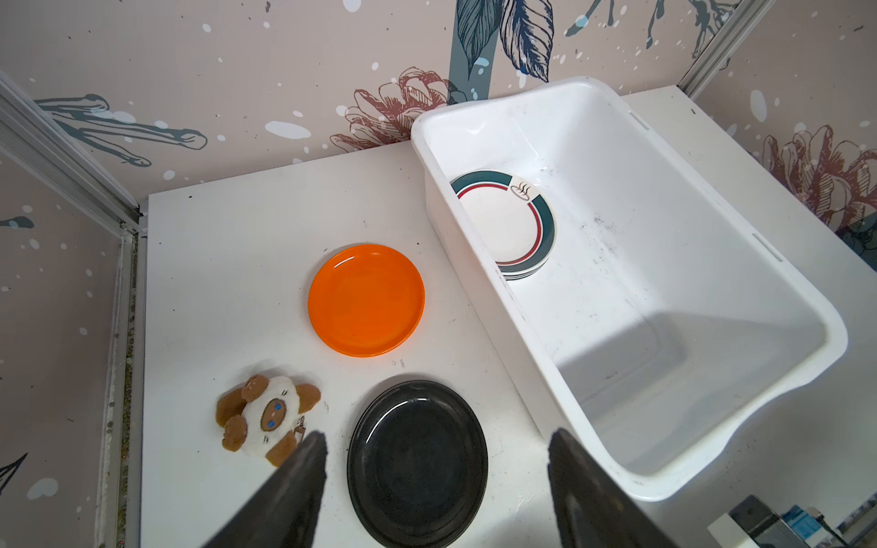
The black plate located at x=417, y=462 doesn't move. Which way, right or left, does the small plush toy need to travel in the image to reach it?
(1) right (2) left
1

Which way — left or right — should the gripper slide to avoid the orange plate located at x=366, y=299?
(1) right (2) left
1

If the gripper moves 21cm straight forward, do its fingertips overshoot the position level with the small plush toy?
(1) Yes (2) No
1

